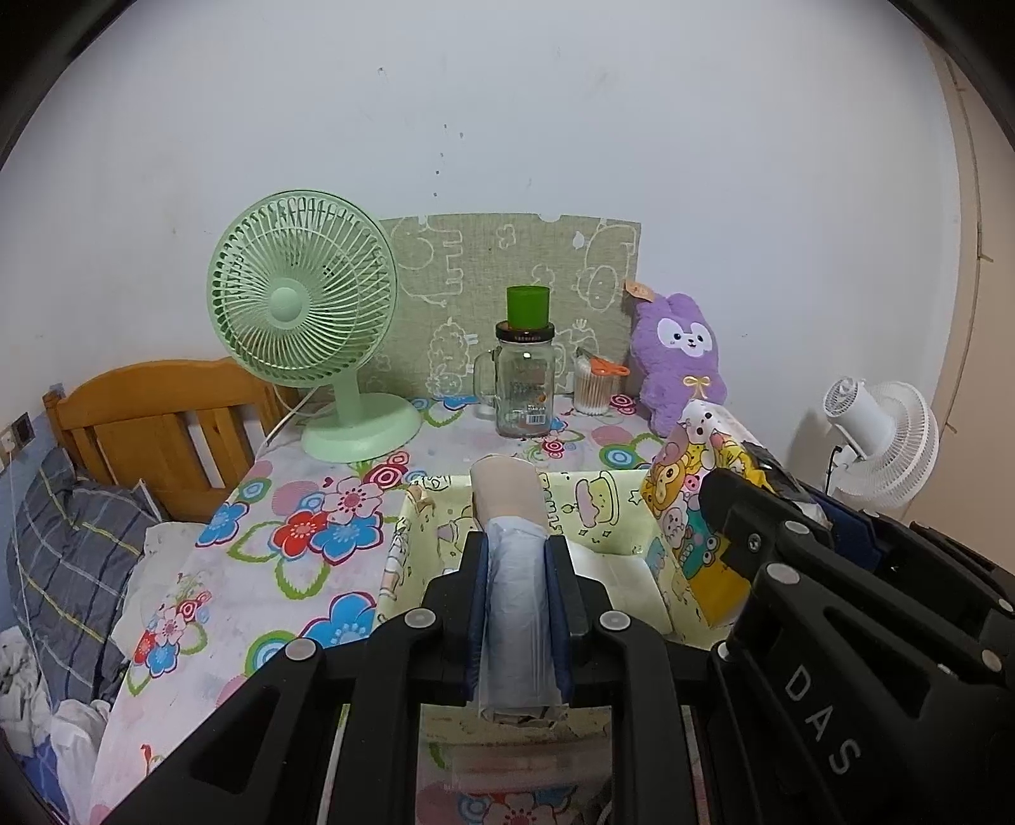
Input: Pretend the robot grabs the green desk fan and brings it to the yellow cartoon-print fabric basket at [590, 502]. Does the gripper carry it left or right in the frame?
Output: Right.
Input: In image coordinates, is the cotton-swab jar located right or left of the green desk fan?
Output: Right.
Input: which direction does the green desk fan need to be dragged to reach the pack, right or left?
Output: Right.
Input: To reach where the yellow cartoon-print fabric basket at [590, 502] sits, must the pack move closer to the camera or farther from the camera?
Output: Farther.
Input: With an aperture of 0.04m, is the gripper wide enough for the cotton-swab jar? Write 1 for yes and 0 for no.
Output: 0
